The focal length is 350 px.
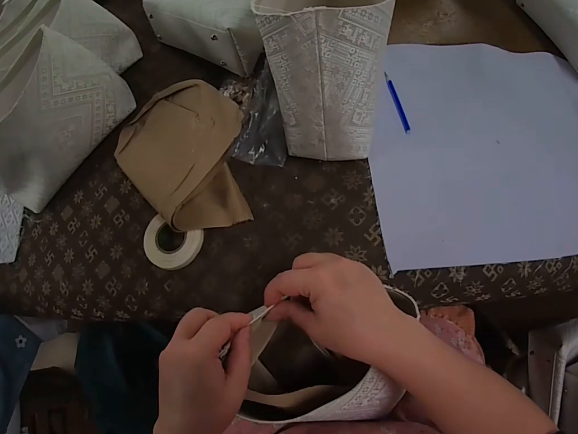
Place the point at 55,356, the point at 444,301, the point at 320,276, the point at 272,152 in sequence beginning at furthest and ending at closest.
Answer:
the point at 55,356 → the point at 272,152 → the point at 444,301 → the point at 320,276

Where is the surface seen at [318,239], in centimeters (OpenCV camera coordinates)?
(3.2, 2.5, 38.3)

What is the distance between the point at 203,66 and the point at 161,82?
79 millimetres

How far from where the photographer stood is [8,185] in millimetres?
401

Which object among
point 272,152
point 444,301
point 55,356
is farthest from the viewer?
point 55,356

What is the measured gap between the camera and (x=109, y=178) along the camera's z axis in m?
0.45

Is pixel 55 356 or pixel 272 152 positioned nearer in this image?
pixel 272 152

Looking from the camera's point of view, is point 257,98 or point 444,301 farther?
point 257,98

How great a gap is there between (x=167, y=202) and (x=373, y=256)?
0.24 meters

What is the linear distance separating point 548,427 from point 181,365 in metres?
0.33

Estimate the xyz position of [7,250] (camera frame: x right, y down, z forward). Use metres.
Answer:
(-0.484, 0.041, 0.447)

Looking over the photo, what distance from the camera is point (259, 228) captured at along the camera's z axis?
0.40 metres

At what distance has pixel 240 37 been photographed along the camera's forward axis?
398 mm

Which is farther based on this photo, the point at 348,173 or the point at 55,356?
the point at 55,356

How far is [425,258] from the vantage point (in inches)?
13.99

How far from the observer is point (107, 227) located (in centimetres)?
42.8

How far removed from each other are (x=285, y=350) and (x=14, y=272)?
0.46 m

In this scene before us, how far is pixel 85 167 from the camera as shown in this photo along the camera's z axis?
468 millimetres

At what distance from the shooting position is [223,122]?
0.37 meters

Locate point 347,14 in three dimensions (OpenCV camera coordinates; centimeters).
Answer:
(4.8, -16.5, 24.2)

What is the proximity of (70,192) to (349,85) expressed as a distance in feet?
1.43

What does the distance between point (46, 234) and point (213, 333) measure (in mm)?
383

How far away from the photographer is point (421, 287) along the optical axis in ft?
1.15
